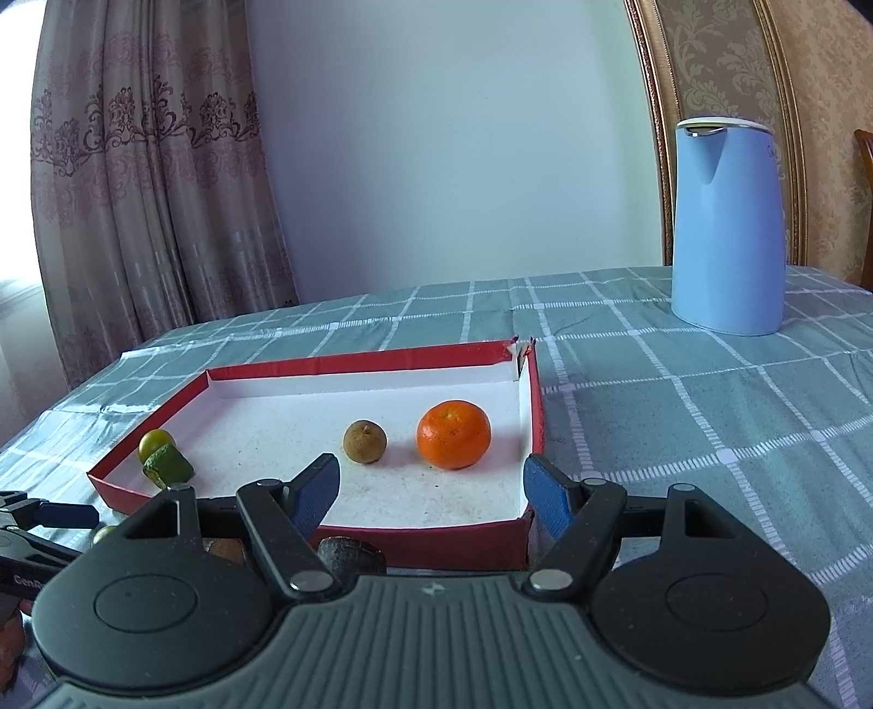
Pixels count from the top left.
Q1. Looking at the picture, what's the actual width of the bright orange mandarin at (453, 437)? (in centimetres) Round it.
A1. 4 cm

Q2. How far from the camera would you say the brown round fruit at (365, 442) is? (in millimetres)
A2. 252 mm

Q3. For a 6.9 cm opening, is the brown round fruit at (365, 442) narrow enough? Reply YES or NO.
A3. YES

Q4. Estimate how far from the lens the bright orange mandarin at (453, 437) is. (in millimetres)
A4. 229 mm

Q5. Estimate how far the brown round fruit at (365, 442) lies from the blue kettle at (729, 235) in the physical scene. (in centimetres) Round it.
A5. 39 cm

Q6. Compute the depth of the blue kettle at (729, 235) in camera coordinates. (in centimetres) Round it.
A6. 32 cm

